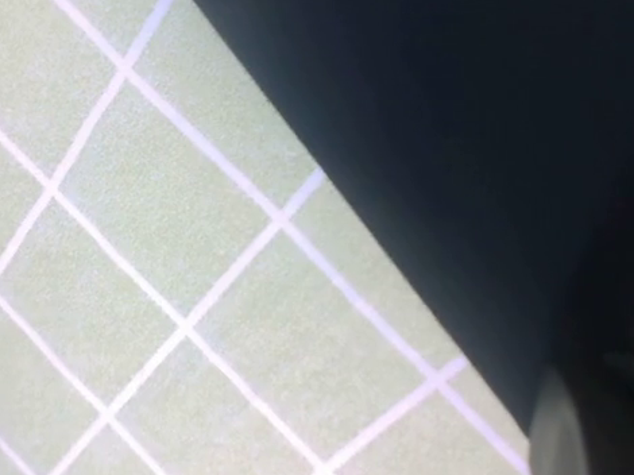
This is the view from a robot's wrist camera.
How far is the lid at (467, 103) located from the spot at pixel (78, 467)?
A) 8.2 in
B) 5.7 in
B
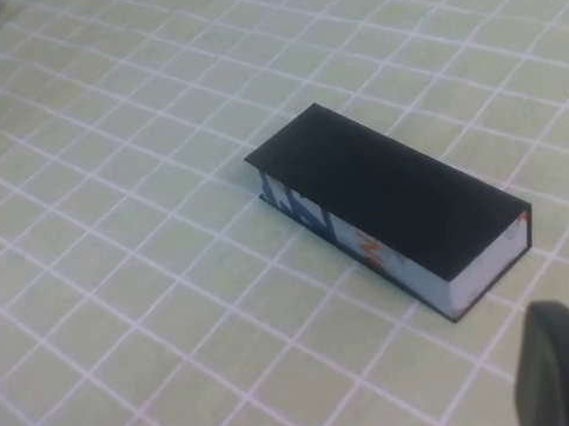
How far is the spot at pixel (169, 353) located from the spot at pixel (556, 174)?
A) 5.9 in
B) 10.2 in
B
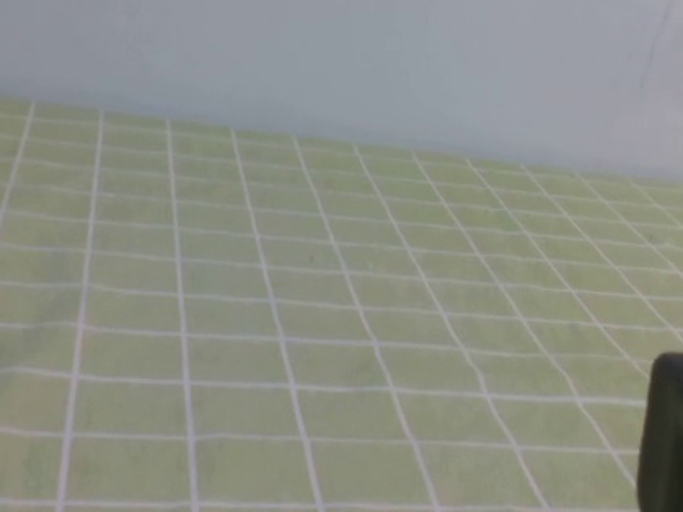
How far is the spot at pixel (568, 344) located from the spot at pixel (605, 154)?
A) 51.0 in
B) 21.1 in
C) 32.8 in
D) 13.6 in
D
